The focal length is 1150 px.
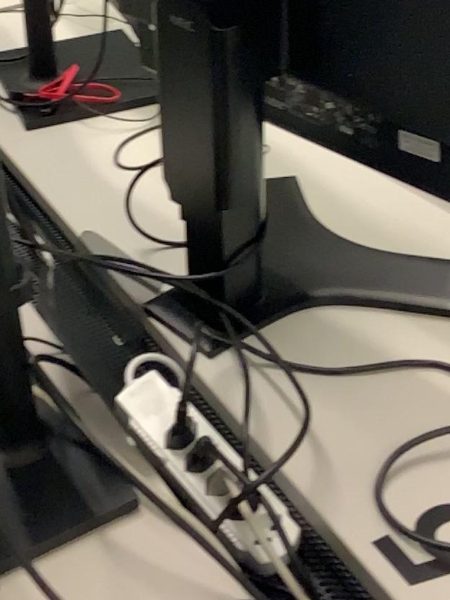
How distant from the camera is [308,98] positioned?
1106 millimetres

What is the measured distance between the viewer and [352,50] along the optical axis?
3.37 feet

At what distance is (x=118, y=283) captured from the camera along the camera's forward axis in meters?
1.28

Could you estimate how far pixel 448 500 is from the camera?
1.01 m

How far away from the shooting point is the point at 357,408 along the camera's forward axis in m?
1.10

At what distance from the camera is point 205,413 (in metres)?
1.10

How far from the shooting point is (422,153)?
108cm

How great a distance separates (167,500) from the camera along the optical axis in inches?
40.1

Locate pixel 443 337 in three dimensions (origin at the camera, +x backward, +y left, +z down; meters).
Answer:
(-1.18, -0.22, 0.04)

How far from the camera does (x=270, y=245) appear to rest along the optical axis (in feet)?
4.10

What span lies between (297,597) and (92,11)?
1.18 metres

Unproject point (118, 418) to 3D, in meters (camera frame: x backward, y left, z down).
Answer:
(-1.09, 0.10, 0.11)

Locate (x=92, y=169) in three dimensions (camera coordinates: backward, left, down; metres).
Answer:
(-1.46, 0.17, -0.17)
